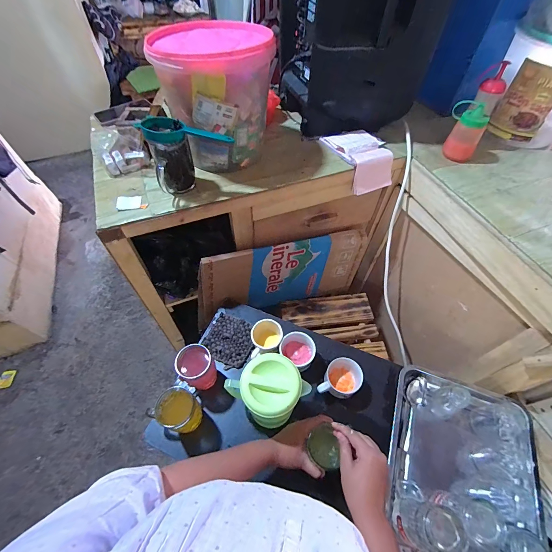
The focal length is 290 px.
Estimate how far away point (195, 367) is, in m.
0.619
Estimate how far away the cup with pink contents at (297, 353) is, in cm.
72.2
